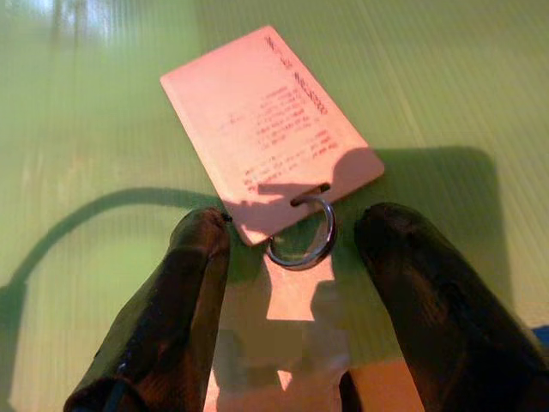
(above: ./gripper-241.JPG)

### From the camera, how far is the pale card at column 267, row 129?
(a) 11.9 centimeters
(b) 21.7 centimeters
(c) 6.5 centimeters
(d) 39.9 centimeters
a

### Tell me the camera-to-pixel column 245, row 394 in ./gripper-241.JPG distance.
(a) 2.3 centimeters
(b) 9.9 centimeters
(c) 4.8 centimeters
b

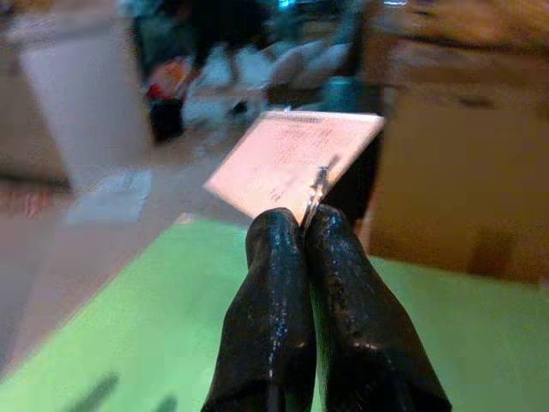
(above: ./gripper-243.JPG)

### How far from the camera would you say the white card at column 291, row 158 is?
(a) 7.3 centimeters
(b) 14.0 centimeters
b

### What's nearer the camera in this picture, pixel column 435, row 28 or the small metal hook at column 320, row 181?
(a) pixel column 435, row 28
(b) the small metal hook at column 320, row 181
b

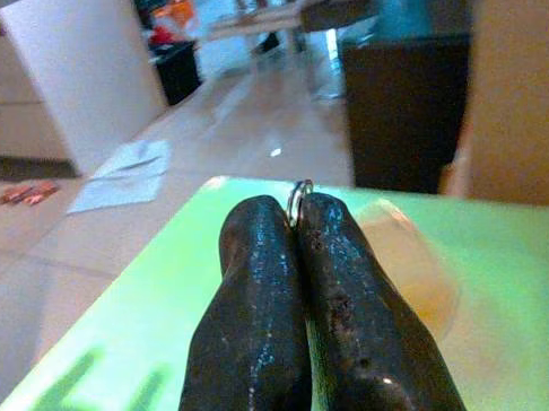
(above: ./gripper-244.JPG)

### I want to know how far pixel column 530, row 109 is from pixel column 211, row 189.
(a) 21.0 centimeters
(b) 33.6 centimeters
b

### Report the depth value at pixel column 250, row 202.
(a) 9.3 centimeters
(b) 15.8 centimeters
a

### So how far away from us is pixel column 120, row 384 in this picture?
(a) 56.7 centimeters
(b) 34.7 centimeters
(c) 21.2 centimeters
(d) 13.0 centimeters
b

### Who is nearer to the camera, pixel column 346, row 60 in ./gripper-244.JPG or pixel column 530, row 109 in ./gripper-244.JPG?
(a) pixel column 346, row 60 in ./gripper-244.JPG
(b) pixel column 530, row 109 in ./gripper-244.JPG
b

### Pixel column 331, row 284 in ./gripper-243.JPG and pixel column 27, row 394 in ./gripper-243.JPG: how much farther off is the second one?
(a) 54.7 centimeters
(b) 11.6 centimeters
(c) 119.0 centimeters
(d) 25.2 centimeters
d

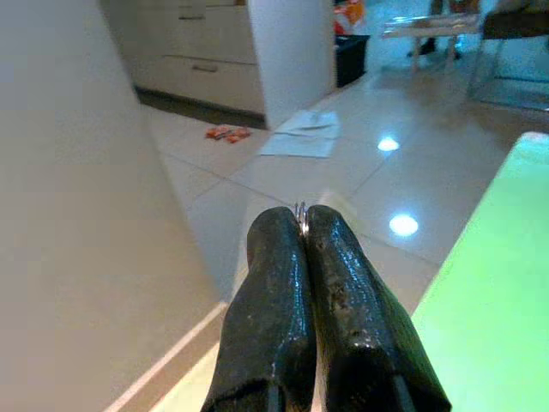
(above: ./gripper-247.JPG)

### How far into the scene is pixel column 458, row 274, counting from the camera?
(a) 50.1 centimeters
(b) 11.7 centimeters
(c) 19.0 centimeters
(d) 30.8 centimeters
d

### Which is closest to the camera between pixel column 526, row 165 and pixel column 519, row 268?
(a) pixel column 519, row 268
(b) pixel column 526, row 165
a

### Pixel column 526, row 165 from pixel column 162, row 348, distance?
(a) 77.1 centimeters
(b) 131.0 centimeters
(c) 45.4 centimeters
a

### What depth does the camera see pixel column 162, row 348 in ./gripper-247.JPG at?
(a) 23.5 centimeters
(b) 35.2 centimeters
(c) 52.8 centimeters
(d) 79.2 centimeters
d

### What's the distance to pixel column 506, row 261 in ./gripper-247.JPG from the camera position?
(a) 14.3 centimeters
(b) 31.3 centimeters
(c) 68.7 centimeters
b

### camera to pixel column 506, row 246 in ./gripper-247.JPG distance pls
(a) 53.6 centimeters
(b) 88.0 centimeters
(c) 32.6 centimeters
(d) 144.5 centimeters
c

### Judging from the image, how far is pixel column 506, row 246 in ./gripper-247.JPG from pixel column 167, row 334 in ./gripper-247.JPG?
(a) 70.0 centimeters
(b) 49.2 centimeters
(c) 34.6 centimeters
a

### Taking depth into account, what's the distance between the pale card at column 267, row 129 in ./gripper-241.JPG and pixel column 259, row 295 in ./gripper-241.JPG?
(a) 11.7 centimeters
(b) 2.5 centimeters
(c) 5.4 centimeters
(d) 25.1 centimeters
c

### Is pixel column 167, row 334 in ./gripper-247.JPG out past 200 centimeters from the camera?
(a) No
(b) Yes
a

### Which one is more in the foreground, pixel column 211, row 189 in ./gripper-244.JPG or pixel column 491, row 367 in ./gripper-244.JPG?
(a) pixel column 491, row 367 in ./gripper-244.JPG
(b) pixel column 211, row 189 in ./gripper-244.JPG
a

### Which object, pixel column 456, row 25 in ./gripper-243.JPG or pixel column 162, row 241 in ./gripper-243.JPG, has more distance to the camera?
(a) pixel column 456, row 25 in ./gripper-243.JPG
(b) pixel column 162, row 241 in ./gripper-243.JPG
b

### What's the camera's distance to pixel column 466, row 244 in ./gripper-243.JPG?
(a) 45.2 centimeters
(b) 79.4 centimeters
a

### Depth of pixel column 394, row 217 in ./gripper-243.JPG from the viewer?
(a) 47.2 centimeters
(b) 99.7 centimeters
a

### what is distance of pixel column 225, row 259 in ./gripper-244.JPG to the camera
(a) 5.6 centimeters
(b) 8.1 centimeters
b

